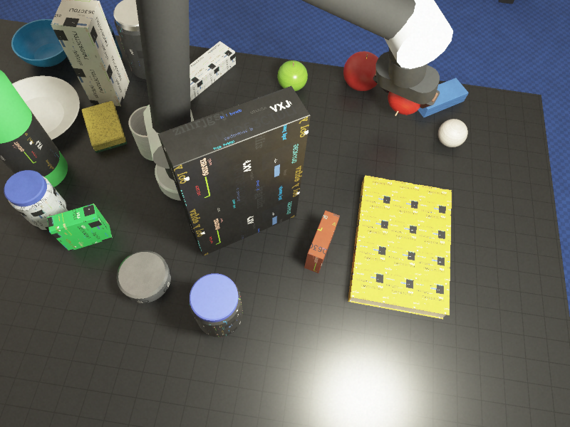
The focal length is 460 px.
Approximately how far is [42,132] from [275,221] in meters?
0.430

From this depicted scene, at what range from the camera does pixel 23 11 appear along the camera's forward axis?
2357mm

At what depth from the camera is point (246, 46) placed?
231.3 centimetres

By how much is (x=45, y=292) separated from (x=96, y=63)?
422 millimetres

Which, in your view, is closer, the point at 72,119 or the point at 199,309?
the point at 199,309

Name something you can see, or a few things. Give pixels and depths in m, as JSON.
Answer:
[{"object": "box", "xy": [239, 167], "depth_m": 0.630}, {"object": "can", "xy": [144, 276], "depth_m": 0.772}, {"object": "book", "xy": [402, 248], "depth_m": 0.820}, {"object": "block", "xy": [446, 97], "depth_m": 0.975}]

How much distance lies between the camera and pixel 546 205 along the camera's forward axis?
0.904 metres

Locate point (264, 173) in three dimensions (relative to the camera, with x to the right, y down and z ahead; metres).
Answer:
(-0.030, -0.059, 0.675)

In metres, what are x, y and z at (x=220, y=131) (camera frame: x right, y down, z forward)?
(-0.081, -0.104, 0.584)

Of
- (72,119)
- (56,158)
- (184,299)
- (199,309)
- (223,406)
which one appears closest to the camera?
(199,309)

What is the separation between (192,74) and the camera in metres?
0.962

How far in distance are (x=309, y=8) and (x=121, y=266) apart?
2.082 metres

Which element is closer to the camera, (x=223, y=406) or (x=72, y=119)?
(x=223, y=406)

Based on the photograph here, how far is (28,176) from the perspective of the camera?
76.7cm

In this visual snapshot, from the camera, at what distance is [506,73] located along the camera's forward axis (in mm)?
2303

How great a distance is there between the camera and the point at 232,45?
2.313m

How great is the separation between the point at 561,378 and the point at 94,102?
1008 millimetres

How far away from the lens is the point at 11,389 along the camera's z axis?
71.9cm
